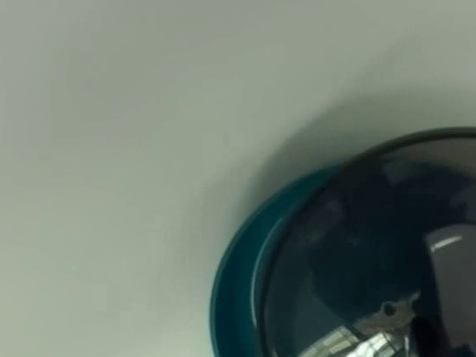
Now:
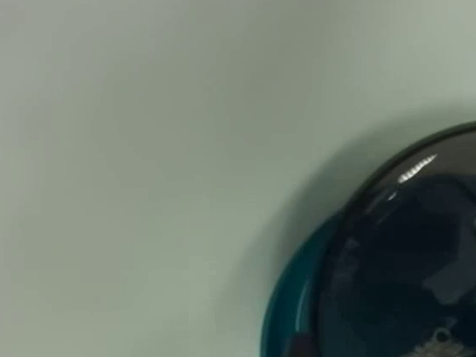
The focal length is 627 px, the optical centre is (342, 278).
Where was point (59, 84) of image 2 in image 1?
[41, 22]
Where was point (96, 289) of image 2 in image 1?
[53, 225]
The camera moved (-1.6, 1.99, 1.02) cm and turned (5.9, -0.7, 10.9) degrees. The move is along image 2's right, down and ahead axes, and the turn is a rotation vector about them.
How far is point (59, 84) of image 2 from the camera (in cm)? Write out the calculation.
Same point in image 1: (41, 22)
Lens distortion: small
Without the rotation = (41, 22) rotated by (-5.9, 0.7, -10.9) degrees = (24, 153)
Shift in y = 153 - 84 = 69 px
Pixels from centre = 153 - 278 = -125 px
Depth = (focal length * move down - pixels from centre * move ahead) / shift = (627 * 1.99 - (-125) * 1.02) / 69 = (1247.73 - (-127.5)) / 69 = 1375.23 / 69 = 19.9 cm
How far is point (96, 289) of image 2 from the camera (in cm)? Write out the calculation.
Same point in image 1: (53, 225)
Lens distortion: small
Without the rotation = (53, 225) rotated by (-5.9, 0.7, -10.9) degrees = (63, 344)
Shift in y = 344 - 289 = 55 px
Pixels from centre = 344 - 278 = 66 px
Depth = (focal length * move down - pixels from centre * move ahead) / shift = (627 * 1.99 - 66 * 1.02) / 55 = (1247.73 - 67.32) / 55 = 1180.41 / 55 = 21.5 cm
